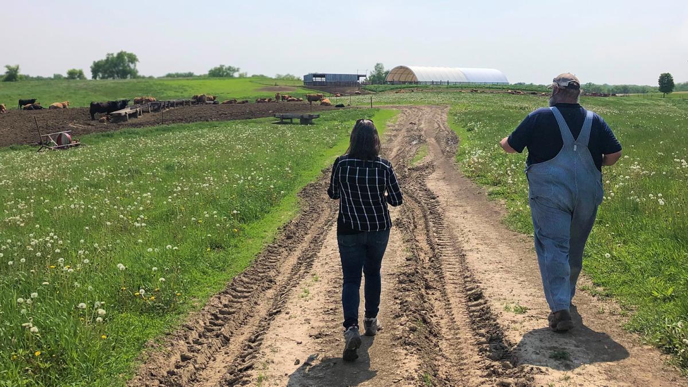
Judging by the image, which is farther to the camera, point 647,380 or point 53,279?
point 53,279

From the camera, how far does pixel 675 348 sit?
4.49 metres

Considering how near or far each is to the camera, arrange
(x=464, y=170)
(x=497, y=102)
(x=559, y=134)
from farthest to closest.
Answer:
(x=497, y=102) > (x=464, y=170) > (x=559, y=134)

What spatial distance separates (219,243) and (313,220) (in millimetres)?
2502

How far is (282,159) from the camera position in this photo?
1728 cm

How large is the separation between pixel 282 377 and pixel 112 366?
1638 mm

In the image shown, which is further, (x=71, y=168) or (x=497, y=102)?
(x=497, y=102)

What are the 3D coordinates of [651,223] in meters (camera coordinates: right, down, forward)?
(4.82, 0.48, 7.66)

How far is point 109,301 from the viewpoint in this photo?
232 inches

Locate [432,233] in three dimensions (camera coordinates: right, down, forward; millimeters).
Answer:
(1653, 749, 9109)

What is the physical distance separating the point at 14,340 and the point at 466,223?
7511 mm

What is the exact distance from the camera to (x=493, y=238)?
340 inches

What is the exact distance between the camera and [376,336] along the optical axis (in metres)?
5.27

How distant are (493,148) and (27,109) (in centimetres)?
4387

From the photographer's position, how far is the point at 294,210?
11.3 m

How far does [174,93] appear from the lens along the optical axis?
73.1 m

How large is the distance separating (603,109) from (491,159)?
1406 inches

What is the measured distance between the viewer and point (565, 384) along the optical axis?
13.4ft

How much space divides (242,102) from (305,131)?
28213 millimetres

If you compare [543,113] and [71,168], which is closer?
[543,113]

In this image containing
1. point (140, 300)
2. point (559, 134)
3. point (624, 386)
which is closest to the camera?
point (624, 386)

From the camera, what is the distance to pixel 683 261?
6129 mm

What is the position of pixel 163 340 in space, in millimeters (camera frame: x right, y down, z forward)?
(-1973, 1601, 5324)
